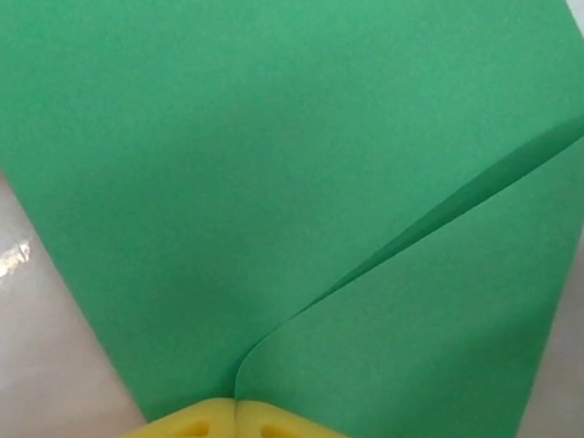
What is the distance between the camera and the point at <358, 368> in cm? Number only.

9.9

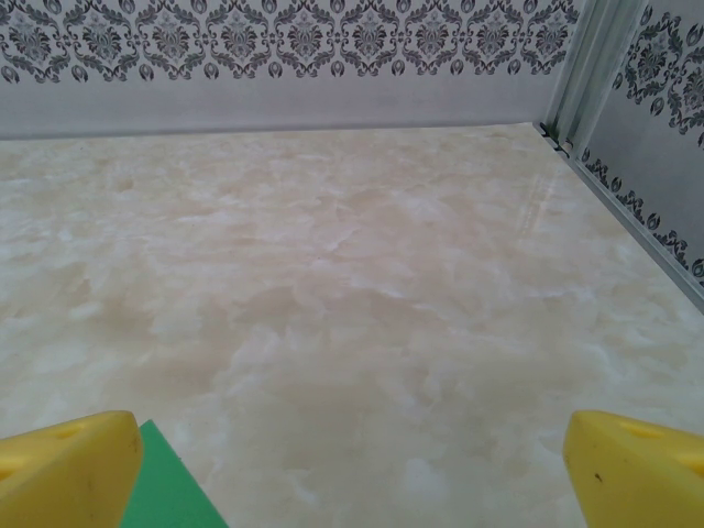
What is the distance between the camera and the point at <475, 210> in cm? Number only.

31.6

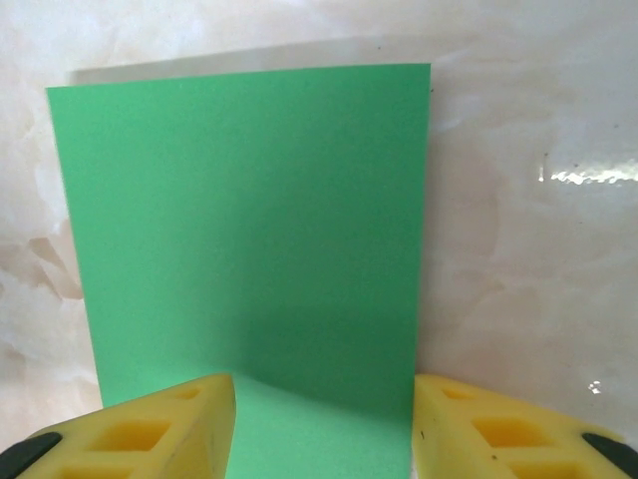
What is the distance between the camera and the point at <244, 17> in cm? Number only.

8.8

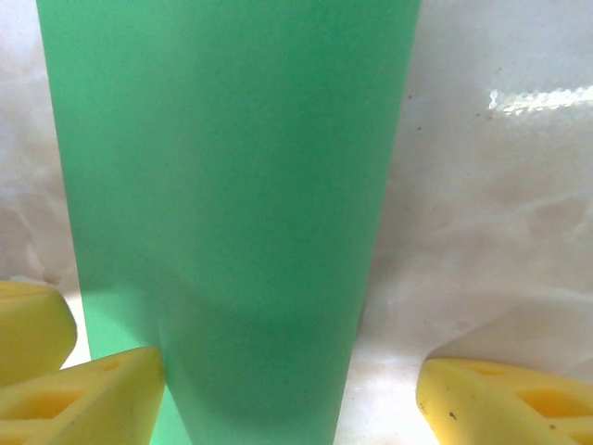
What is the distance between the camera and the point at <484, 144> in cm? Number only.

6.6

